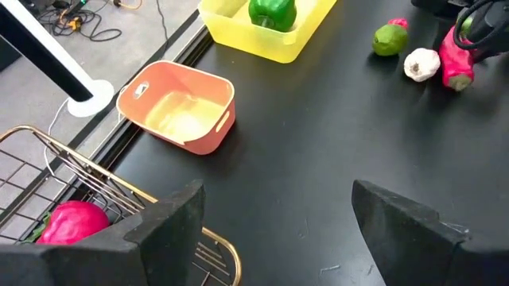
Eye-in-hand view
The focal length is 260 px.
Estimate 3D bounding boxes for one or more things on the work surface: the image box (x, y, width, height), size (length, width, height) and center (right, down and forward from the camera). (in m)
1. orange plastic basket: [117, 60, 118, 95], [0.159, 0.107, 0.059], [-0.103, -0.048, 0.371] m

